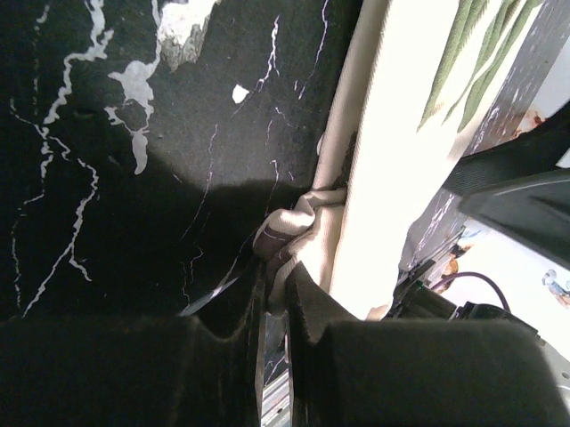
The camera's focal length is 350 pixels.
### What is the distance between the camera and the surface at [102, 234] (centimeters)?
8.8

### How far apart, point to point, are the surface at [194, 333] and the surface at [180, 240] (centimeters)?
7.8

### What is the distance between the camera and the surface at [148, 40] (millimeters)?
73

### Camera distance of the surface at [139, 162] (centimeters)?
8.6

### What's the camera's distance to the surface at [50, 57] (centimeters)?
6.2

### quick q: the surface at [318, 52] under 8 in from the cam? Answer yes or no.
yes

